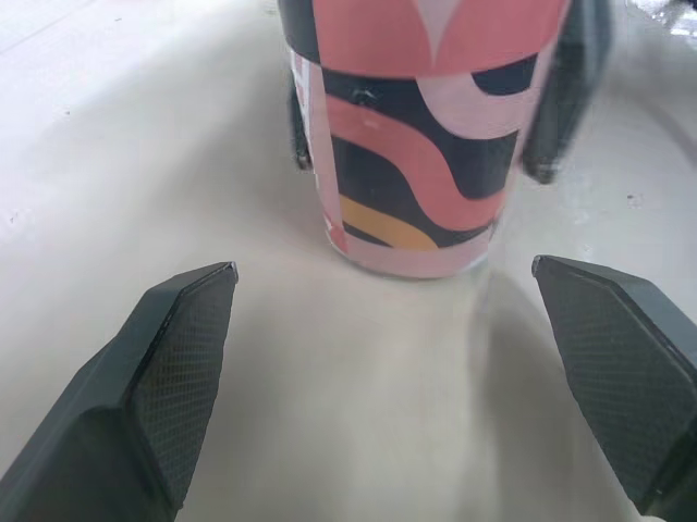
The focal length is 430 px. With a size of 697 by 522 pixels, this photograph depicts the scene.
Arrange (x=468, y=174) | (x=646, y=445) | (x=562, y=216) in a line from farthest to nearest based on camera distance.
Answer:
(x=562, y=216) → (x=468, y=174) → (x=646, y=445)

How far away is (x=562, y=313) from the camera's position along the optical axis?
0.086 metres

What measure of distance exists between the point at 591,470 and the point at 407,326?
0.048 metres

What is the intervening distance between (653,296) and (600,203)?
0.264 feet

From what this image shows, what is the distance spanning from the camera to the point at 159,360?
64 millimetres

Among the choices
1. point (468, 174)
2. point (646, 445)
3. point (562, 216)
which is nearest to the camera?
point (646, 445)

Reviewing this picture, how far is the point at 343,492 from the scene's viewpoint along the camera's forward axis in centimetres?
8.4

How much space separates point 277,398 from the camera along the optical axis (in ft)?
0.325

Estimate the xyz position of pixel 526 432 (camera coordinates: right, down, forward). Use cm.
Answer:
(3.8, 3.6, 9.0)

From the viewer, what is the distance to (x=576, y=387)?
8.1 cm

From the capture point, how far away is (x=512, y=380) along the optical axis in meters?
0.099

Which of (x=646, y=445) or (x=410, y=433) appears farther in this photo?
(x=410, y=433)

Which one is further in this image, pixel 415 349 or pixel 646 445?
pixel 415 349

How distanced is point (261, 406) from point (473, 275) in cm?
6.5

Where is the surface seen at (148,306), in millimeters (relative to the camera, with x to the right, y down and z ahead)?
(-34, 7, 71)

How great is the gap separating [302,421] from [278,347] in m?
0.020

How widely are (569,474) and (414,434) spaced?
0.031 metres

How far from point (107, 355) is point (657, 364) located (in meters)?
0.080

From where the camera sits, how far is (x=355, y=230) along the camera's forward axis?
0.348 feet

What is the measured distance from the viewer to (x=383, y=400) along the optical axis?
9.7 centimetres

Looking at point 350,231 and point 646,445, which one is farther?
point 350,231

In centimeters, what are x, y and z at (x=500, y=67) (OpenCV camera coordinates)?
(2.5, -3.2, 7.0)

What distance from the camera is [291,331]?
0.111 meters
